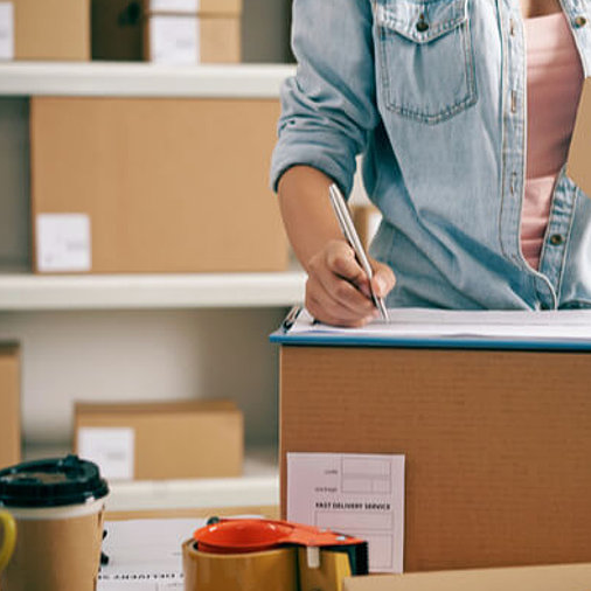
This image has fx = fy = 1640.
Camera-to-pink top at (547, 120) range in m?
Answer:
1.69 metres
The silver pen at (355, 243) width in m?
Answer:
0.01 metres
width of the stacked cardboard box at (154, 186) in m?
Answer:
0.40 metres
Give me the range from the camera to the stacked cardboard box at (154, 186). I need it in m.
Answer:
2.72 metres
